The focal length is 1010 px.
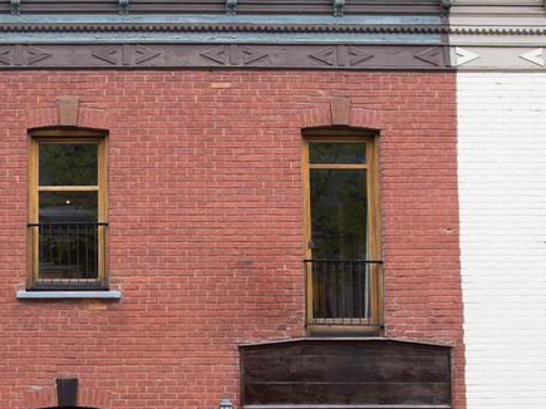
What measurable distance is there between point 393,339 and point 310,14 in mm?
3879

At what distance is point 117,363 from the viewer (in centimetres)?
1111

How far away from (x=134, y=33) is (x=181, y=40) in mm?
544

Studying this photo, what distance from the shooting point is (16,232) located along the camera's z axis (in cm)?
1127

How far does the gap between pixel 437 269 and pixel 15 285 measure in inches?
189

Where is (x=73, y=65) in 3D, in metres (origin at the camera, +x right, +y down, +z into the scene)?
(-2.30, -1.59, 11.67)

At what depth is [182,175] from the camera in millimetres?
11591

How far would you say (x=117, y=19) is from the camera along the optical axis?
464 inches

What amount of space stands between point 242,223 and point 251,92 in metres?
1.54

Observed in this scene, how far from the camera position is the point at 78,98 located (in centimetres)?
1159

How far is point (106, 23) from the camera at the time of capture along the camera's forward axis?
11.8 m

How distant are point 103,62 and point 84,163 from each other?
118 cm

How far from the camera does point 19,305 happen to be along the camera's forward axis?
11114 millimetres

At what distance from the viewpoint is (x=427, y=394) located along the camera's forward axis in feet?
37.7

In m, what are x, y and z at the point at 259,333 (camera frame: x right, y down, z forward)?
(-0.15, 1.44, 11.35)

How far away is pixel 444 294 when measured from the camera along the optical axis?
38.5 feet

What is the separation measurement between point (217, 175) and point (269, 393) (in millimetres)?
2546

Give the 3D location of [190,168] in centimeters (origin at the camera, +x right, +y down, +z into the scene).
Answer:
(-95, -41, 1161)
